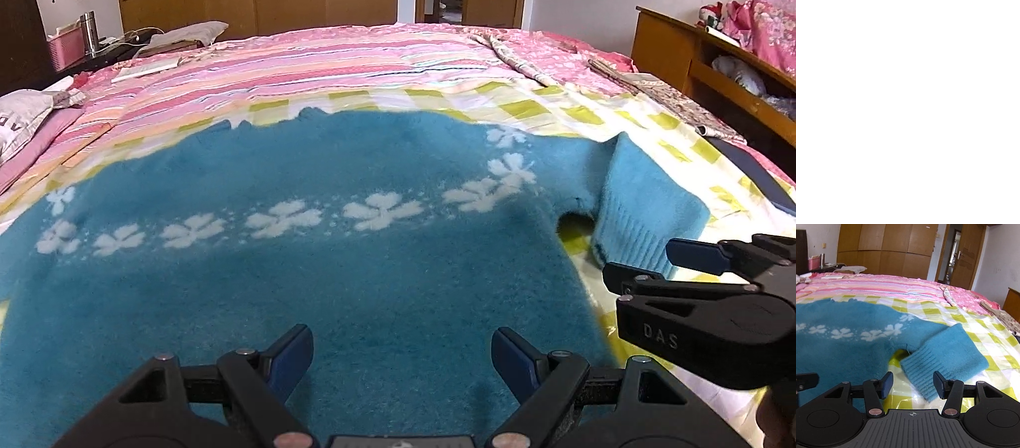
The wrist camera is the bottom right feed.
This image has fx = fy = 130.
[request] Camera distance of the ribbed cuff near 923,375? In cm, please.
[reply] 19.0 centimeters.
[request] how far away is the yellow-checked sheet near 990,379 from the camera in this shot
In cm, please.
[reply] 21.0 centimeters.
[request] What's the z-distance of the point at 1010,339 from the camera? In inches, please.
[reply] 14.8 inches.
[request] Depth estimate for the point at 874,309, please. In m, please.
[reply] 0.330 meters.
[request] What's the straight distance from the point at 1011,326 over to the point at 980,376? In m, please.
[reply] 0.581 meters.
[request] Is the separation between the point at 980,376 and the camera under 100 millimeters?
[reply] Nope.
